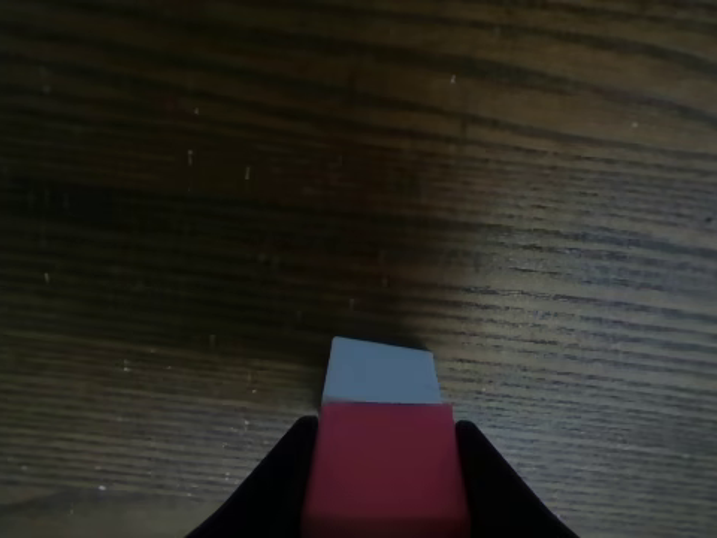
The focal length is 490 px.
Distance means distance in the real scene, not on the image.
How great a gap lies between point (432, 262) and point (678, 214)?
0.06 m

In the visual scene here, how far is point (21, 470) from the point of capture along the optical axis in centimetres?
13.9

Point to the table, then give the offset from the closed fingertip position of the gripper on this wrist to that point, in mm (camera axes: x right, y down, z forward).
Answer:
[629,224], offset (60, -46, 16)

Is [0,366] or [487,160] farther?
[0,366]

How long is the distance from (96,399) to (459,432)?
0.10 meters

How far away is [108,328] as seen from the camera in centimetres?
12.4

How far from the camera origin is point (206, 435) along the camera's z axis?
0.13 metres

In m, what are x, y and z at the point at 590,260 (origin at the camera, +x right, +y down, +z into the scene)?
(0.056, -0.002, 0.115)

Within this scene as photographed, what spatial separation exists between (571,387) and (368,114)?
0.09 metres

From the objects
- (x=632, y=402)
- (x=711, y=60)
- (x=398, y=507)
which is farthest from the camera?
(x=632, y=402)

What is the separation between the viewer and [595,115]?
104 mm

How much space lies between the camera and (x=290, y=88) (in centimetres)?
10.5

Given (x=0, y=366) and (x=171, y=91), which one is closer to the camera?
(x=171, y=91)

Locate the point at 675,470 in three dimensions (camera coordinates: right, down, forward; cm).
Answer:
(9.1, 5.8, 13.4)

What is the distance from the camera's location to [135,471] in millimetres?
138

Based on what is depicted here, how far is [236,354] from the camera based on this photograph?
0.412 feet

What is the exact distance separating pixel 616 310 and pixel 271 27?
0.10 metres

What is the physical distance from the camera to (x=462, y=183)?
11.0 cm
